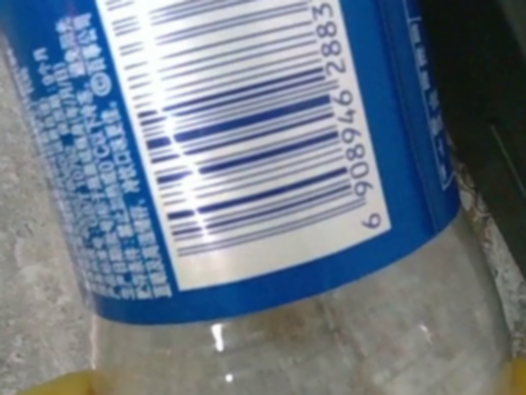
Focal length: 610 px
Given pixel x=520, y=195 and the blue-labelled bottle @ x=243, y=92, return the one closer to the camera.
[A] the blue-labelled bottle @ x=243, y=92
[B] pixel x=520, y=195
[A]
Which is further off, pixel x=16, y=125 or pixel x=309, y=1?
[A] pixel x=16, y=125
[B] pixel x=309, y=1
[A]
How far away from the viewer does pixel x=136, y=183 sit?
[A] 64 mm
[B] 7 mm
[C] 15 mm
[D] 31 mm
[A]
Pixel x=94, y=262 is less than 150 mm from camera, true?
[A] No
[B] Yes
[B]
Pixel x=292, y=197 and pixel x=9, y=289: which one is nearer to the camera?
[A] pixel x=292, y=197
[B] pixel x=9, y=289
[A]
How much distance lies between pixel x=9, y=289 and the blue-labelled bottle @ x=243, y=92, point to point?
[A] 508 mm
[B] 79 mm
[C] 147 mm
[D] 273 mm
[B]
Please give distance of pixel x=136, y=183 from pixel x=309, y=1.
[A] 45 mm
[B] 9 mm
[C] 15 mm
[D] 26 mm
[D]
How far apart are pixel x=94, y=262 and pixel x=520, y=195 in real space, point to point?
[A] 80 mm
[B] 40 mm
[A]
